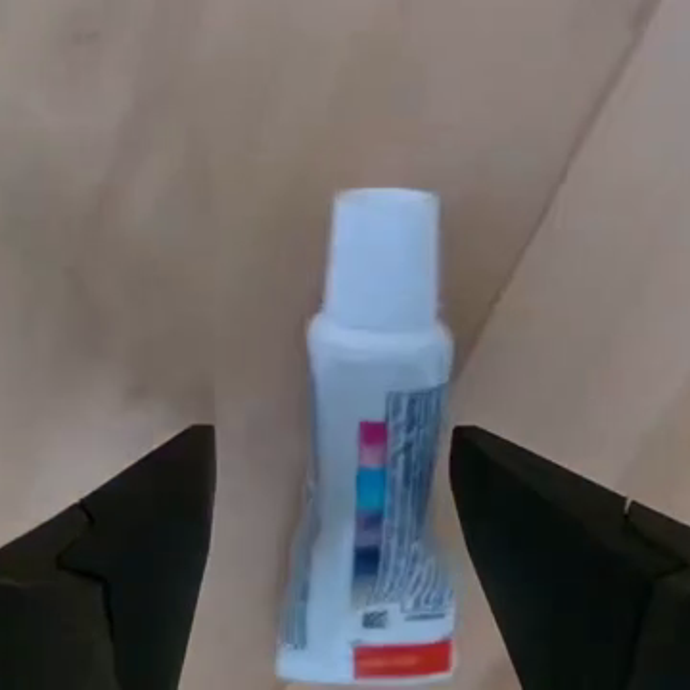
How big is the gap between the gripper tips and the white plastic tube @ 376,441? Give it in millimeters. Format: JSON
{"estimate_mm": 14}
